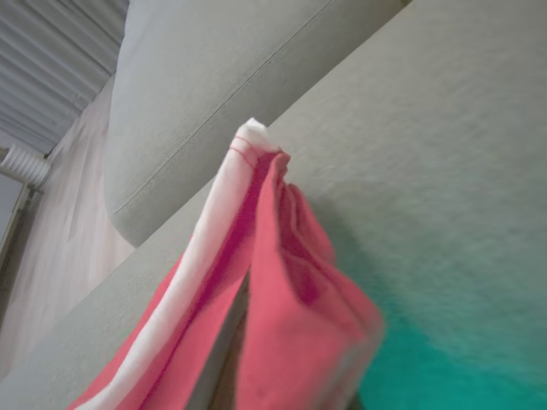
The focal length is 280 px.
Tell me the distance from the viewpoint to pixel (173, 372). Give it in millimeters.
112 mm
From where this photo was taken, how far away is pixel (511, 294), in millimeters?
86 mm
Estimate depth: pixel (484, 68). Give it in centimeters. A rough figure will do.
14 cm
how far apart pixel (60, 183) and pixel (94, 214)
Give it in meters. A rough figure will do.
1.21 m
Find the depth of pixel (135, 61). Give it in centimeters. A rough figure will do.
68 cm
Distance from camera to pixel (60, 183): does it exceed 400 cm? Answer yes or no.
No
